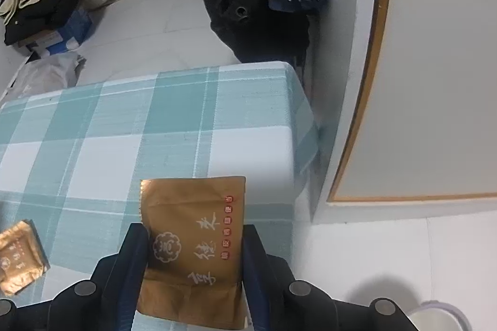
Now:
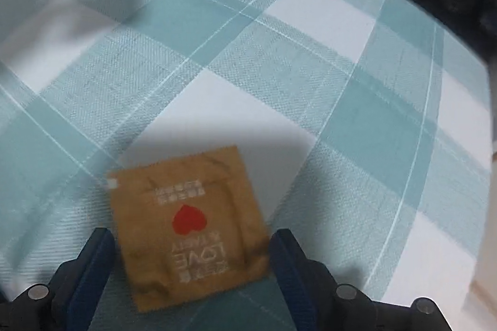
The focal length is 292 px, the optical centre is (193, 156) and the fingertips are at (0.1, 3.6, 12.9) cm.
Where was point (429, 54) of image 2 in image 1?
[197, 125]
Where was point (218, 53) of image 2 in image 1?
[51, 250]
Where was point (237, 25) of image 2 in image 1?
[55, 220]
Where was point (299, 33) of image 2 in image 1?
[88, 201]
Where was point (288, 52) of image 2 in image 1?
[85, 223]
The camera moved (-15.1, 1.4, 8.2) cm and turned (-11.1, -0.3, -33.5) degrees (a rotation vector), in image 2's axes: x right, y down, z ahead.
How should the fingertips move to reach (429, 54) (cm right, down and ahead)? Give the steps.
Match in image 1: (197, 125)
Lens distortion: too large to triangulate
Depth by eye ≈ 16.0 cm
Right of the camera ≈ 18.3 cm
Down from the camera ≈ -8.0 cm
Offset = (right, down, depth) − fingertips = (18.3, -8.0, 16.0) − (0.1, 3.6, 12.9) = (18.2, -11.6, 3.1) cm
Between the fingers? no
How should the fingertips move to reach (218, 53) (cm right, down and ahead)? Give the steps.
Match in image 1: (51, 250)
Lens distortion: too large to triangulate
Depth by eye ≈ 15.2 cm
Right of the camera ≈ 1.4 cm
Down from the camera ≈ -5.7 cm
Offset = (right, down, depth) − fingertips = (1.4, -5.7, 15.2) − (0.1, 3.6, 12.9) = (1.3, -9.3, 2.3) cm
Between the fingers? no
